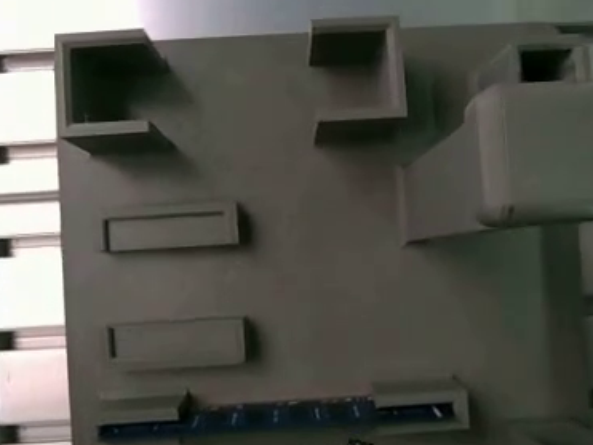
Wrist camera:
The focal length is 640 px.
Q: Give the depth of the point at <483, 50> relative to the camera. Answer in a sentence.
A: The camera is 0.272 meters from the point at <483, 50>.
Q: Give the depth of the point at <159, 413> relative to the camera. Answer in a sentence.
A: The camera is 0.237 meters from the point at <159, 413>.
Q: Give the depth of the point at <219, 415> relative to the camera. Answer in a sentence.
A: The camera is 0.247 meters from the point at <219, 415>.
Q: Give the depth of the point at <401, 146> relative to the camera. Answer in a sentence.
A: The camera is 0.267 meters from the point at <401, 146>.
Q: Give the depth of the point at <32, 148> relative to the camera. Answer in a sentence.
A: The camera is 0.272 meters from the point at <32, 148>.
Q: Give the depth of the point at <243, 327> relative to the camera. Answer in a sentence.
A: The camera is 0.254 meters from the point at <243, 327>.
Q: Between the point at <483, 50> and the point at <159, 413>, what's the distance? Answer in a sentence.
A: It's about 0.199 meters.
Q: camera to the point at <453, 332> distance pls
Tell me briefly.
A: Approximately 0.264 meters.
